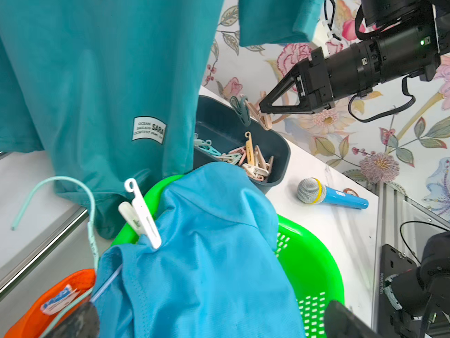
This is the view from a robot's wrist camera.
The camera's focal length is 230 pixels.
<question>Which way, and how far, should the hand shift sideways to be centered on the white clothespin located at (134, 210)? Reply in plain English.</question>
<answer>The sideways correction needed to align the end effector with the white clothespin located at (134, 210) is 3.4 in to the left.</answer>
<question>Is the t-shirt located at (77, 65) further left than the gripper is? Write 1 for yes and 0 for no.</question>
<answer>1</answer>
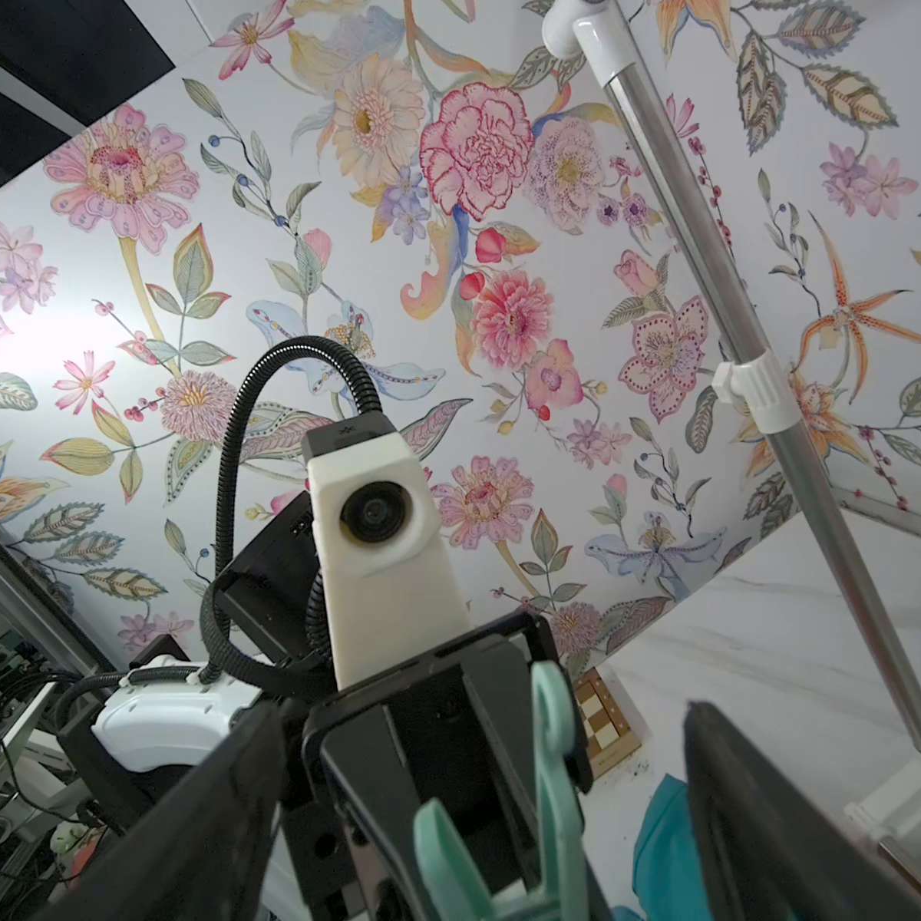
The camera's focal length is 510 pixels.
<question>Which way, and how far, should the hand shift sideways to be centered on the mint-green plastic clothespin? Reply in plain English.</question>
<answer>The sideways correction needed to align the end effector with the mint-green plastic clothespin is 0.6 in to the right.</answer>
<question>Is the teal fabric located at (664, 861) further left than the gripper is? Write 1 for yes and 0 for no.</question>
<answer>0</answer>
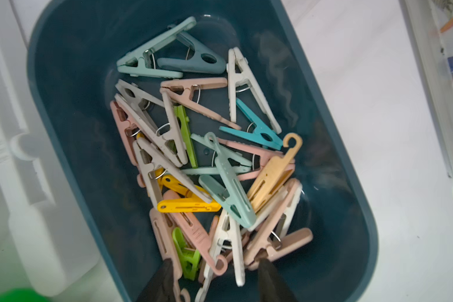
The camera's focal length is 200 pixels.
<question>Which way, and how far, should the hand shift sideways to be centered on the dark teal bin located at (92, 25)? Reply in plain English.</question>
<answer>The sideways correction needed to align the end effector with the dark teal bin is 3.5 in to the left.</answer>
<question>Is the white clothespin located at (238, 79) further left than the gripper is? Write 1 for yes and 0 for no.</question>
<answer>0</answer>
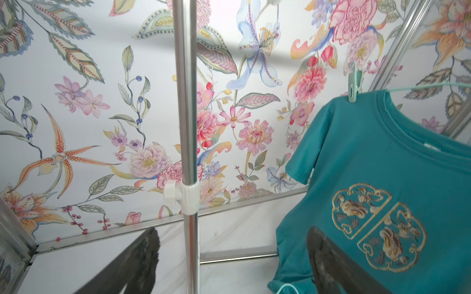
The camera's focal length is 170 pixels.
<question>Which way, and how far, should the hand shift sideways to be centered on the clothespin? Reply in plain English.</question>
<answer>The sideways correction needed to align the end effector with the clothespin is 9.9 in to the right.</answer>
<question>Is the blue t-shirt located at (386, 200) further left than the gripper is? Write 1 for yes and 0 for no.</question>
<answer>0</answer>
